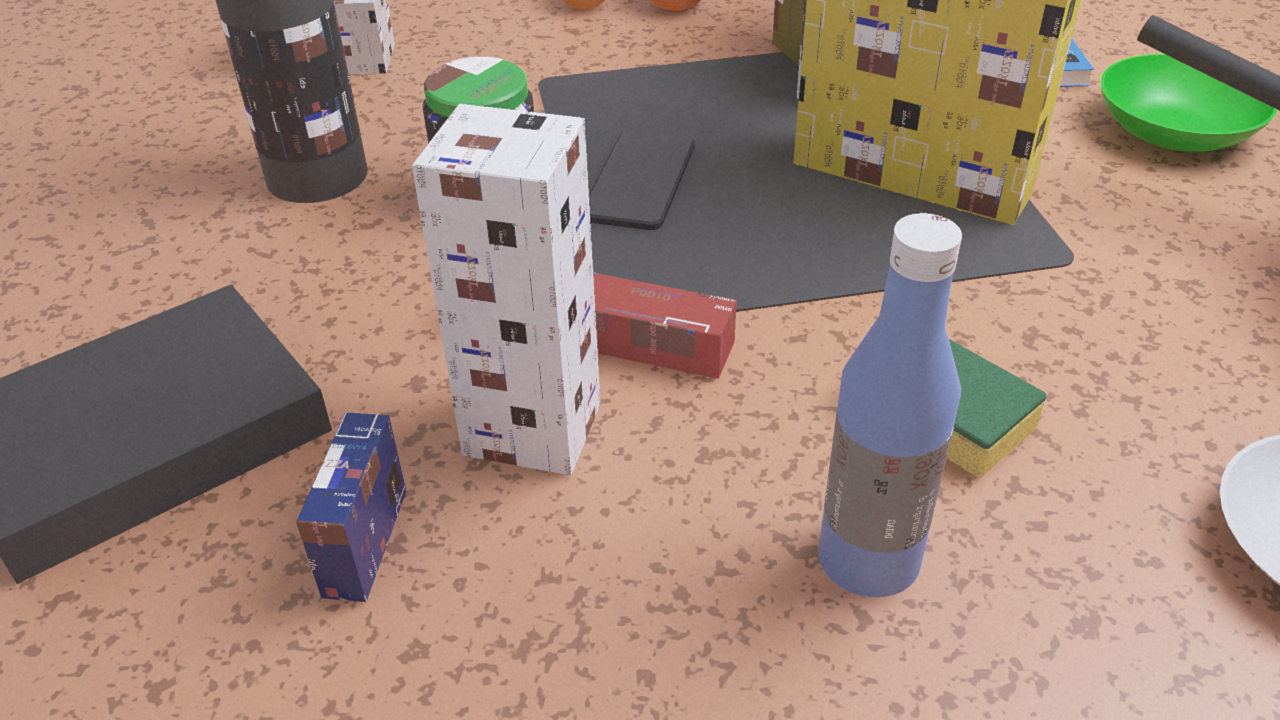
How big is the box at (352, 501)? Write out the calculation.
Actual span ≈ 10.7 cm
Opposite edges: (320, 593), (384, 415)
Apparent span = √((384 - 320)² + (593 - 415)²) = 189 px
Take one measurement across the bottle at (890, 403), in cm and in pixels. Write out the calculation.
Actual span ≈ 5.8 cm
Opposite edges: (839, 392), (955, 417)
Apparent span = √((955 - 839)² + (417 - 392)²) = 119 px
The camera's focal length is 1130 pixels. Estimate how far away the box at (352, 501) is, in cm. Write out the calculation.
Depth = focal length · actual span / apparent span = 1130 · 10.7 / 189 = 64.0 cm
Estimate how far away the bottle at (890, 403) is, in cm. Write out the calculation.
Depth = focal length · actual span / apparent span = 1130 · 5.8 / 119 = 55.1 cm
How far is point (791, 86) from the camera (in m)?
1.099
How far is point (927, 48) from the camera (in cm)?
86.5
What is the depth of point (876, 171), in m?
0.953
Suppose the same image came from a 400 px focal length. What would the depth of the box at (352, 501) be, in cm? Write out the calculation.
Depth = focal length · actual span / apparent span = 400 · 10.7 / 189 = 22.6 cm
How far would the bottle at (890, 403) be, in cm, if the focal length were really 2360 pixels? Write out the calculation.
Depth = focal length · actual span / apparent span = 2360 · 5.8 / 119 = 115.0 cm
